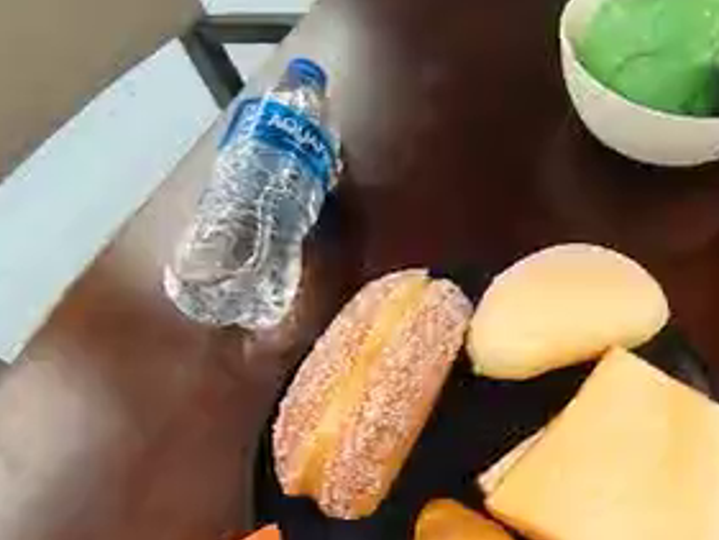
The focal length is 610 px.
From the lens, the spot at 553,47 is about 51.8 cm away.
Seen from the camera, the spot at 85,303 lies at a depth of 41.3 cm.
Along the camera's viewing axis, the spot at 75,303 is 41.4 cm out.
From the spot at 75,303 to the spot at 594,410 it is 30.8 cm.
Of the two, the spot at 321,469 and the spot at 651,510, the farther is the spot at 321,469.
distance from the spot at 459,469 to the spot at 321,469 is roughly 7.3 cm
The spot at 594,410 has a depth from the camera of 27.2 cm.
